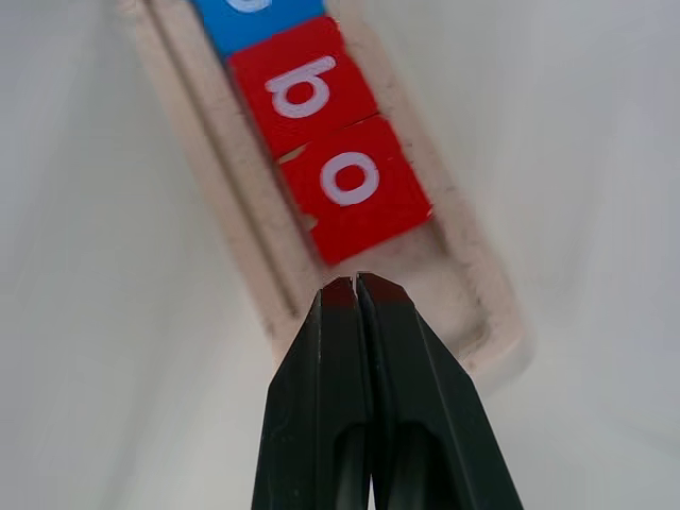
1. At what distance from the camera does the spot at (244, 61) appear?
Relative to the camera, the spot at (244, 61) sits at a depth of 115 millimeters.
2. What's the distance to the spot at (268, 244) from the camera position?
The camera sees the spot at (268, 244) at a depth of 109 millimeters.
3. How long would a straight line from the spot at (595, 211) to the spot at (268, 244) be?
The spot at (595, 211) and the spot at (268, 244) are 94 millimeters apart.
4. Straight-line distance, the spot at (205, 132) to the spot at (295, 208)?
A string stretched from the spot at (205, 132) to the spot at (295, 208) would measure 32 millimeters.
